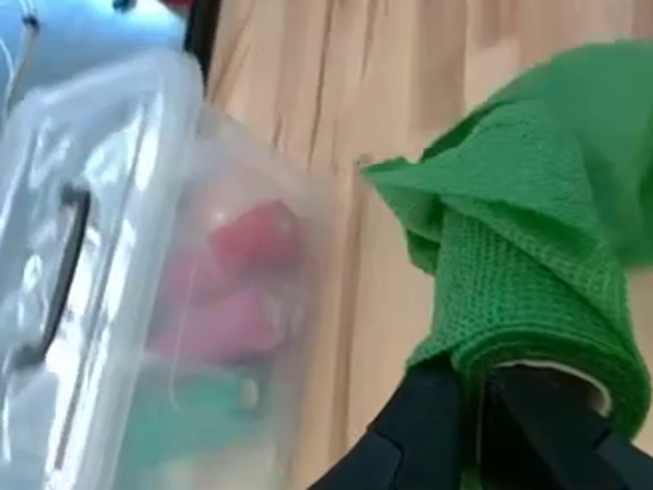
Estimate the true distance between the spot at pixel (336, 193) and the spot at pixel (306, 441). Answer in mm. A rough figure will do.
176
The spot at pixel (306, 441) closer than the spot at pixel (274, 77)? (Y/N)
Y
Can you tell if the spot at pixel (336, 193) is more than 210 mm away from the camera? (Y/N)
Y
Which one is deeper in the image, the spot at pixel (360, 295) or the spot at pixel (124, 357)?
spot at pixel (360, 295)
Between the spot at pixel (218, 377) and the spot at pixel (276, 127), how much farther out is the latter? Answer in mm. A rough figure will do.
152
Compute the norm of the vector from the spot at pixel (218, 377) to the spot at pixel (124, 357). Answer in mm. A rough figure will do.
86
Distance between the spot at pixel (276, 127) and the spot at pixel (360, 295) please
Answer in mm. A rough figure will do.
186
